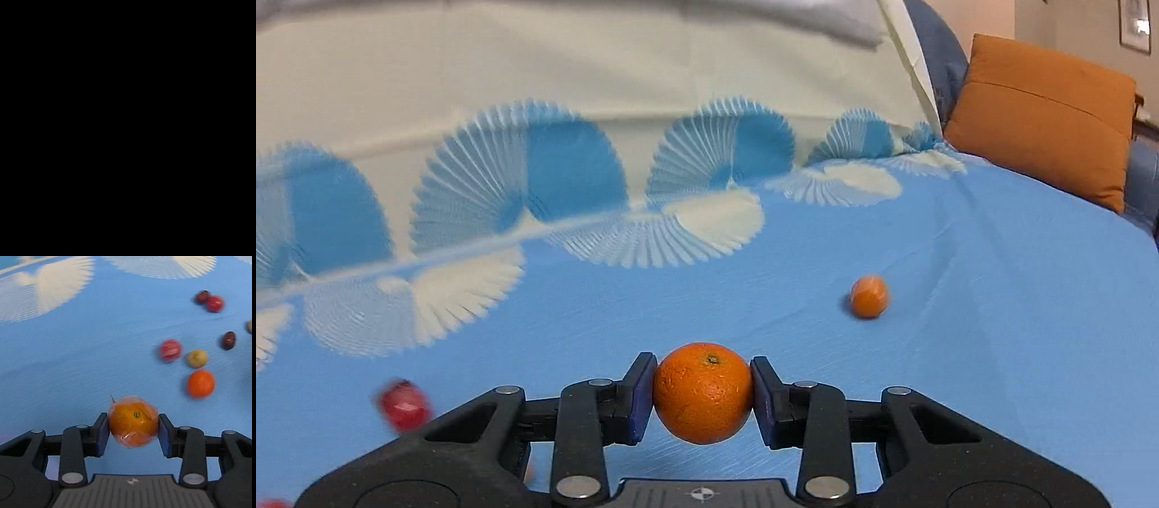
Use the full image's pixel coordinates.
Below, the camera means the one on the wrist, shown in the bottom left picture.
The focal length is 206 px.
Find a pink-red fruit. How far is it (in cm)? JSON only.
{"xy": [169, 350], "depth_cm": 27.7}
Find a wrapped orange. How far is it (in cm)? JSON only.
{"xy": [133, 423], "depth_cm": 12.1}
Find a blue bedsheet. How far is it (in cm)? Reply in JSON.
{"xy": [57, 363], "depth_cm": 29.2}
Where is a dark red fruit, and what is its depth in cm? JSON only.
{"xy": [229, 340], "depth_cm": 28.8}
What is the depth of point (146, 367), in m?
0.28
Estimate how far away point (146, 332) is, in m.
0.32
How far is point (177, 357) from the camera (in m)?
0.28
